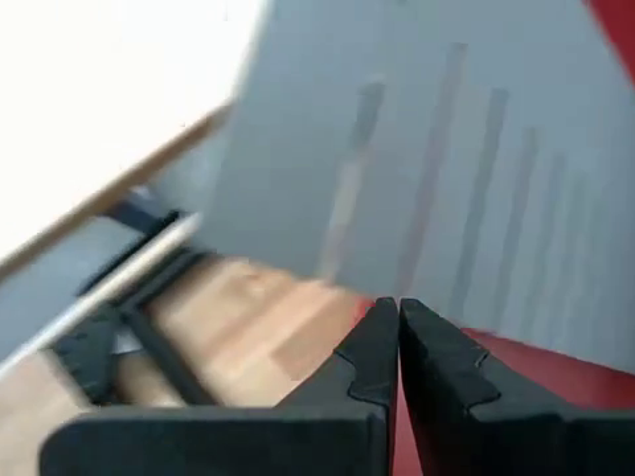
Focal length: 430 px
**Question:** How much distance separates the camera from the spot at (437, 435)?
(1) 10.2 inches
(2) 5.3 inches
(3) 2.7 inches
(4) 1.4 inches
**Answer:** (3) 2.7 inches

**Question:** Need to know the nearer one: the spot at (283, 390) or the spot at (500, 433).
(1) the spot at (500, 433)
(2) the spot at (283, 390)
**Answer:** (1) the spot at (500, 433)

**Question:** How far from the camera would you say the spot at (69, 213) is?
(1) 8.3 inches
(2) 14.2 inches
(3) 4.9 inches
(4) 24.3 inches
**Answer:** (2) 14.2 inches

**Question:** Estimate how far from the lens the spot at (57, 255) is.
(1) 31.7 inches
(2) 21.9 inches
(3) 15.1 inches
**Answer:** (3) 15.1 inches

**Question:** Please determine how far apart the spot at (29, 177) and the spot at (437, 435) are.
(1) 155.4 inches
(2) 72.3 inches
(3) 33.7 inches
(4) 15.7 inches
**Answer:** (4) 15.7 inches

